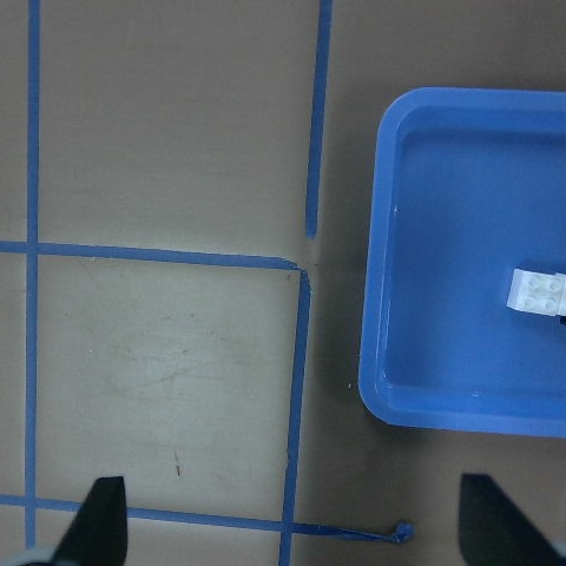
Left of the end effector or right of it, where's the blue tray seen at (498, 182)?
Answer:
right
Forward distance along the tool axis, fingertips to the blue tray?
Answer:
around 299mm
